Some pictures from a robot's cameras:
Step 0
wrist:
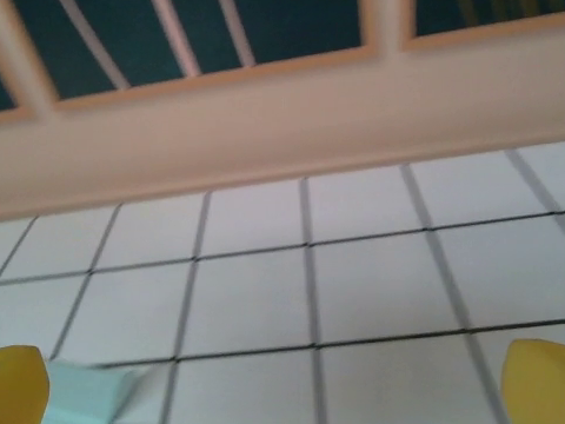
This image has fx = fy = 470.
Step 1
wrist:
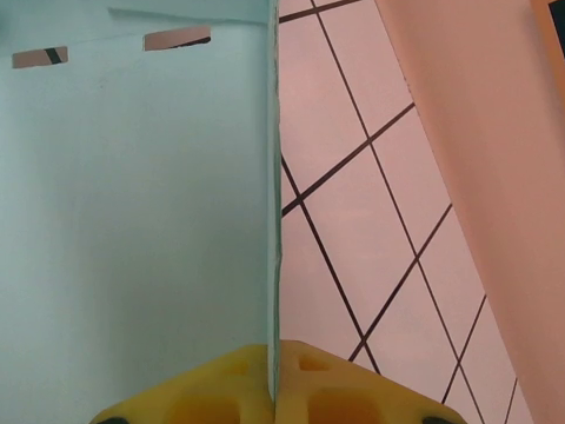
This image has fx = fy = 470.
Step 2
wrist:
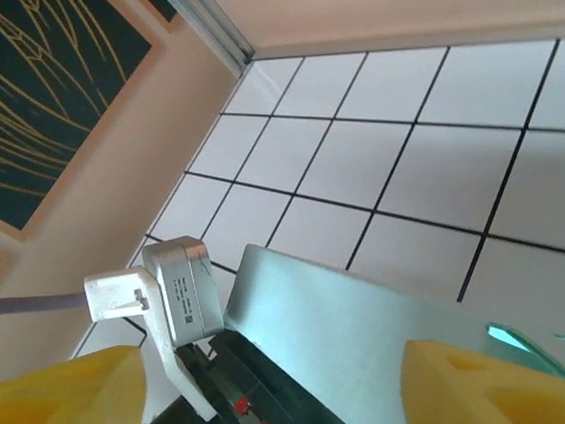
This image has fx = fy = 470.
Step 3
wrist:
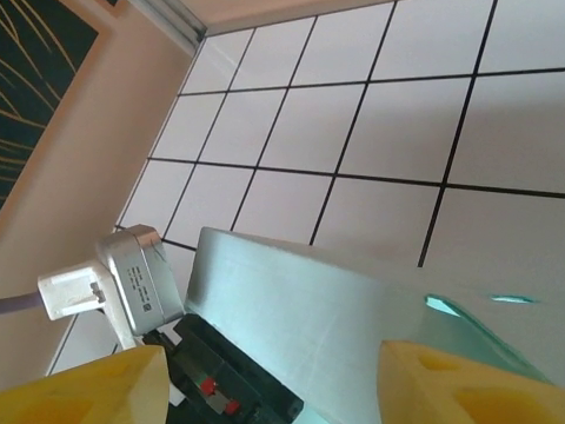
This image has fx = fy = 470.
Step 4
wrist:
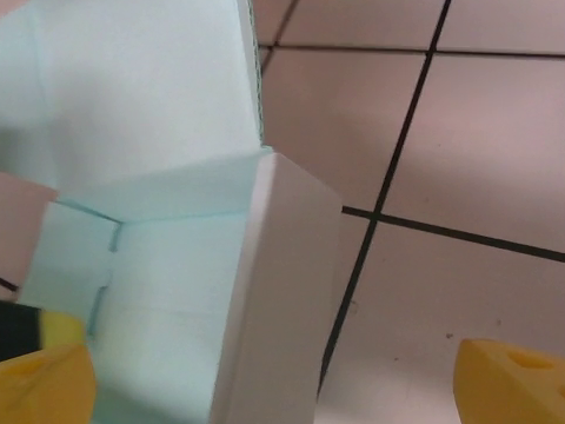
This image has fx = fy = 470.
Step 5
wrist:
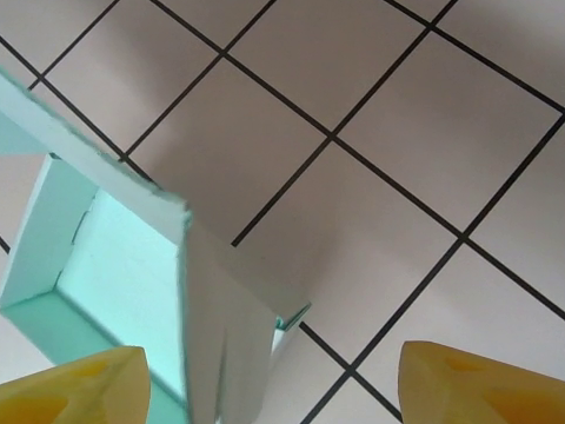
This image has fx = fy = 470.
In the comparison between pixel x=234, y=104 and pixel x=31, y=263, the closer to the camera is pixel x=31, y=263.
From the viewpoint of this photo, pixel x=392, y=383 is 262mm away.
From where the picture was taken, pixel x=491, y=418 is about 64mm away.
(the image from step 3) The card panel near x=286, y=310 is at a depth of 162mm.
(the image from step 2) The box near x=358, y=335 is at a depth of 154mm.
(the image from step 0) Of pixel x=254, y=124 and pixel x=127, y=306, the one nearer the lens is pixel x=127, y=306.
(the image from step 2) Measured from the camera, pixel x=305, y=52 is 623mm away.
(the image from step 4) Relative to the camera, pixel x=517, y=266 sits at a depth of 191mm.
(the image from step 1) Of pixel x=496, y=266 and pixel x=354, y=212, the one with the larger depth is pixel x=496, y=266.
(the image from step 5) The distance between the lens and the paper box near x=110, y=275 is 284mm.
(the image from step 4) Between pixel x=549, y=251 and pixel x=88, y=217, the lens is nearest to pixel x=549, y=251.
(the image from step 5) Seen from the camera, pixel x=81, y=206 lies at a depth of 272mm.
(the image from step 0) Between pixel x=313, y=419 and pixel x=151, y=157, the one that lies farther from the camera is pixel x=151, y=157.
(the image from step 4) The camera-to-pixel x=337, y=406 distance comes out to 192mm.
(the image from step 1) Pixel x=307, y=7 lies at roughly 312mm from the camera.
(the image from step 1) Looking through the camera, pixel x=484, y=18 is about 386mm away.
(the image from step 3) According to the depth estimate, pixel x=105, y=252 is 190mm from the camera.
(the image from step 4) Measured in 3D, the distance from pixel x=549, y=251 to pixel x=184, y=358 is 158mm.
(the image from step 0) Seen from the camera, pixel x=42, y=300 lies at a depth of 399mm.
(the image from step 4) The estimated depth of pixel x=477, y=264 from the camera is 197mm.
